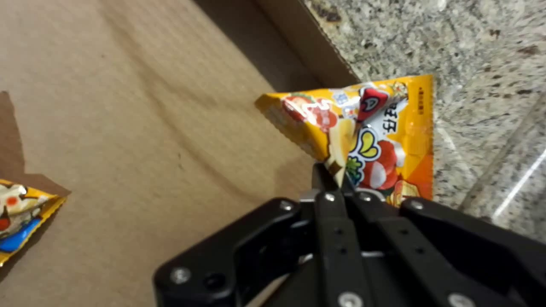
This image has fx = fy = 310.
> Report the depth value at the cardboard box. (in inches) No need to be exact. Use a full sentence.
Measured from the camera, the cardboard box is 8 in away.
